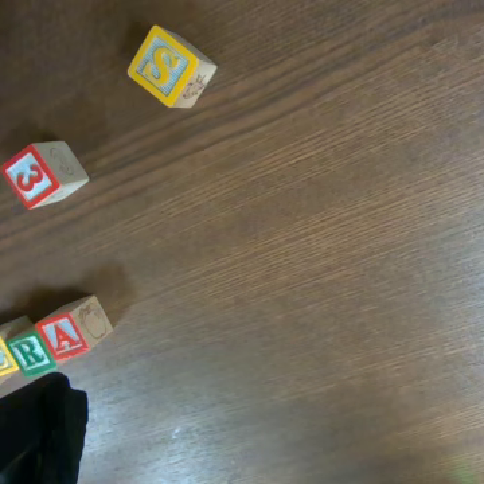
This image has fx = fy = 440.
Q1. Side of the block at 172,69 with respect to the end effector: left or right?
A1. Left.

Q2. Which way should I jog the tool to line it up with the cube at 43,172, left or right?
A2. Left.

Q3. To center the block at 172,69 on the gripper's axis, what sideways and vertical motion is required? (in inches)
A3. Left: 2.4 in and up: 2.3 in.

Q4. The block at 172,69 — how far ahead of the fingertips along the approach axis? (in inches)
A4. 6.8 in.

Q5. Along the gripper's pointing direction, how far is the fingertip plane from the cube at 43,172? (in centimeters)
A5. 17.9 cm.

